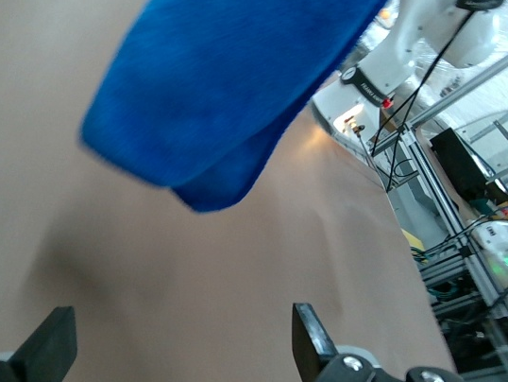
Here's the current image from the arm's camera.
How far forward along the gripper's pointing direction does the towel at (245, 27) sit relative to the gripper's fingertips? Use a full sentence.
In the pointing direction, the distance still to close between the jaws and the towel is 43 mm.
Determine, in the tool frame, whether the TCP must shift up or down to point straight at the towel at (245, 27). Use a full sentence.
In the gripper's frame, the vertical direction toward the towel at (245, 27) is up.
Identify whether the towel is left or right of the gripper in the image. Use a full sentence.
The lateral correction needed for the towel is to the right.
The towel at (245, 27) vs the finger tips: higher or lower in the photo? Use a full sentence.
In the photo, the towel at (245, 27) appears higher than the finger tips.
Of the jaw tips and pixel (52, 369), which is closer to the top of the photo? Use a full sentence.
The jaw tips are nearer the top of the photo than pixel (52, 369).
